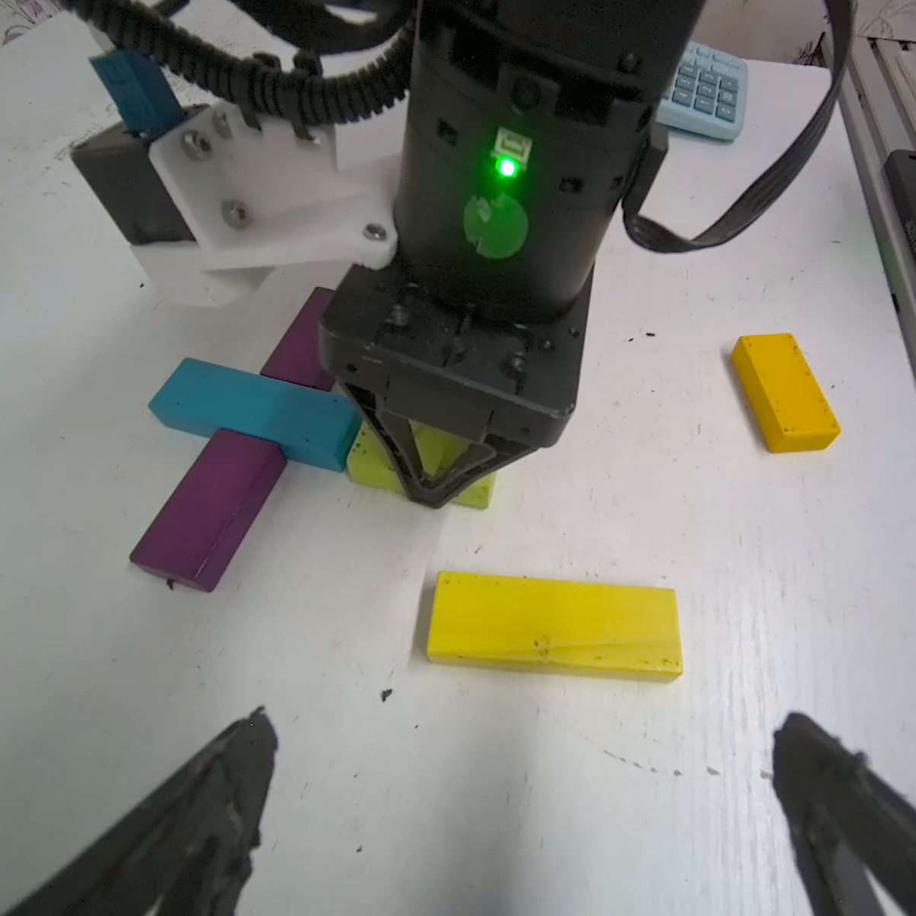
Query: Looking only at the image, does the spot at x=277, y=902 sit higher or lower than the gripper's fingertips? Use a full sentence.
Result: The spot at x=277, y=902 is lower in the image.
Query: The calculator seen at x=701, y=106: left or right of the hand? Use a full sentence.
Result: From the hand's current position, the calculator seen at x=701, y=106 is to the right.
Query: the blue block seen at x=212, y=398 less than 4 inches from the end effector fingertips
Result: no
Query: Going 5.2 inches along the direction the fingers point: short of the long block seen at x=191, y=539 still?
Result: no
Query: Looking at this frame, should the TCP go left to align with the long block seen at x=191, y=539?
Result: yes
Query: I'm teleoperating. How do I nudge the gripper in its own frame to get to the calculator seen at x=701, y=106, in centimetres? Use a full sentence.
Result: In the gripper frame, the offset from the fingertips to the calculator seen at x=701, y=106 is 13.4 centimetres to the right, 13.0 centimetres up and 38.8 centimetres forward.
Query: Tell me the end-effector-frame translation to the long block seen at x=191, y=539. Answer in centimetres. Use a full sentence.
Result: The TCP reaches the long block seen at x=191, y=539 after a tool-frame translation of 12.6 centimetres to the left, 2.9 centimetres down and 9.9 centimetres forward.
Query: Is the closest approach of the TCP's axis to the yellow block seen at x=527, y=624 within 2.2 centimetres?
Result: no
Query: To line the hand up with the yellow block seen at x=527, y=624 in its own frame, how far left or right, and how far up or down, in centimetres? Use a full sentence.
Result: The sideways and vertical offset from the gripper's axis to the yellow block seen at x=527, y=624 is 0.2 centimetres to the right and 4.8 centimetres down.
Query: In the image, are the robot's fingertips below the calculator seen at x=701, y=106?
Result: Yes.
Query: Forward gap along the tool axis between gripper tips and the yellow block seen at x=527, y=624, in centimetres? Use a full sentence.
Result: The approach depth from the fingertips to the yellow block seen at x=527, y=624 is about 7.7 centimetres.
